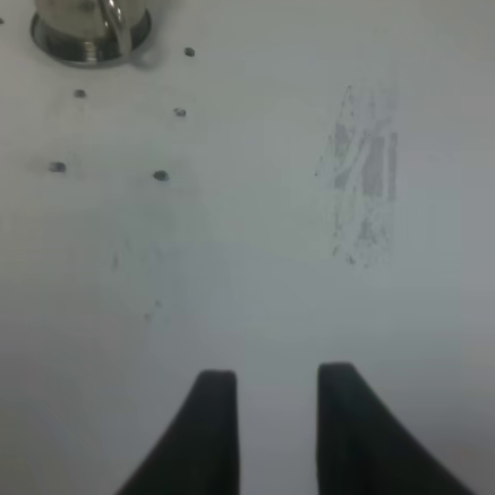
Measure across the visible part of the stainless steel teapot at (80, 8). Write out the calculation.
Real size ≈ 8.1 cm
Endpoints: (36, 8), (145, 8)
Apparent size = 145 - 36 = 109 px
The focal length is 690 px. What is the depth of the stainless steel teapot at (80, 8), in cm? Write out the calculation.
Depth = focal length × real size / apparent size = 690 × 8.1 / 109 = 51.3 cm
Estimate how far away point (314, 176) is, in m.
0.477
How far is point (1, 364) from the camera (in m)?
0.385
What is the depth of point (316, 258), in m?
0.437
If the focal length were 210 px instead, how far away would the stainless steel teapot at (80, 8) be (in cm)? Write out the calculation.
Depth = focal length × real size / apparent size = 210 × 8.1 / 109 = 15.6 cm
